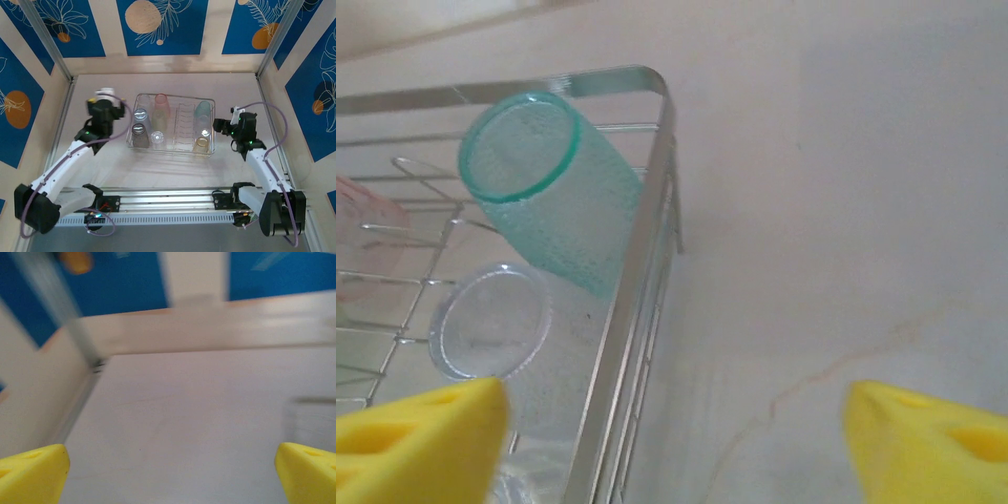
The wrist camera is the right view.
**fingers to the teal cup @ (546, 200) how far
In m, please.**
0.096 m

